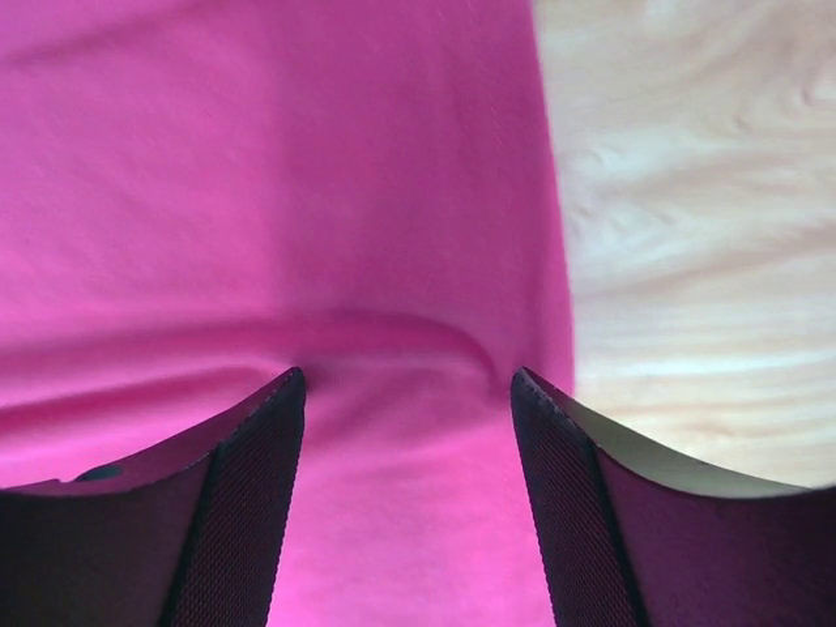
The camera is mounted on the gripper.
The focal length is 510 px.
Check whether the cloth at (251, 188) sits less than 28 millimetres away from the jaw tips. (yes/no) No.
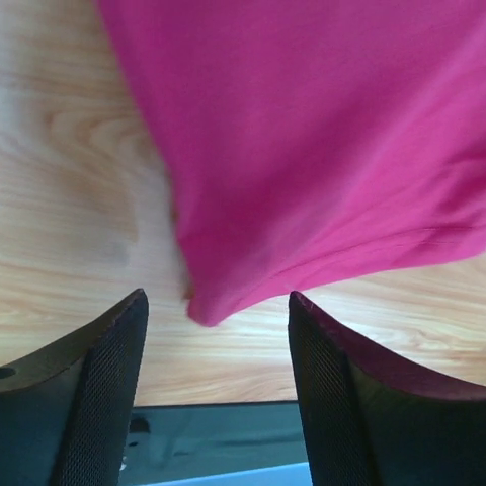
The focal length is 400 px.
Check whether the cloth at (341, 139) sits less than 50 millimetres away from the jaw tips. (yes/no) No.
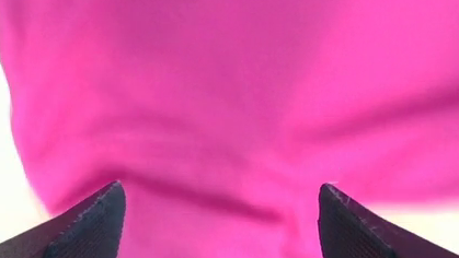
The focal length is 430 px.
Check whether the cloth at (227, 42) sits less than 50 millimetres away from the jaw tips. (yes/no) No.
